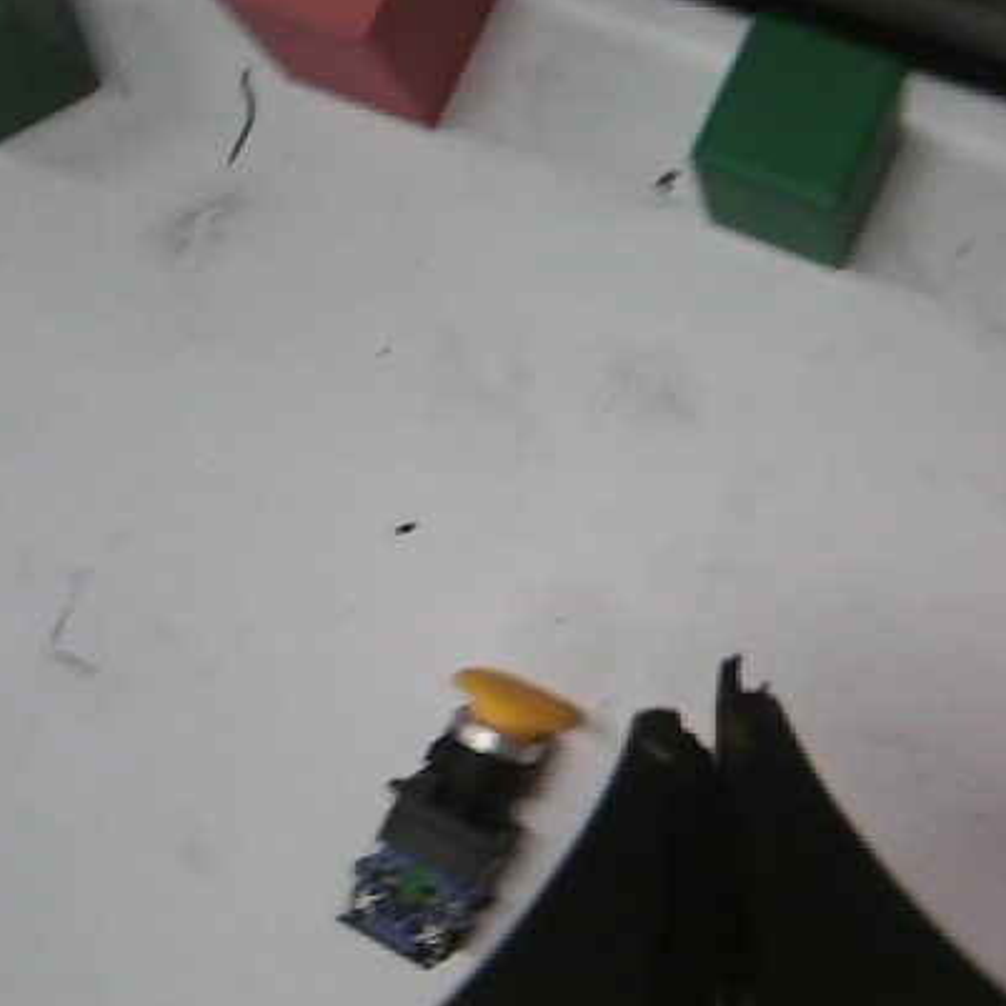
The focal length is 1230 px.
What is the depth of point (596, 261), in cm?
40.5
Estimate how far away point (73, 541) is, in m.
0.410
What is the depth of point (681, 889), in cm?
8.5
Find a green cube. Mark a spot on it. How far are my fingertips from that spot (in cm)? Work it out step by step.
Where the fingertips would meet: at (719, 802), depth ~ 11.7 cm
Green cube: at (804, 123), depth ~ 34.9 cm
Forward = object depth - fingertip depth = 34.9 - 11.7 = 23.2 cm
Right of the fingertips ~ 3.0 cm
Down from the fingertips ~ -12.8 cm
Total distance = sqrt(forward**2 + right**2 + down**2) = sqrt(23.2**2 + 3.0**2 + (-12.8)**2) = 26.7 cm
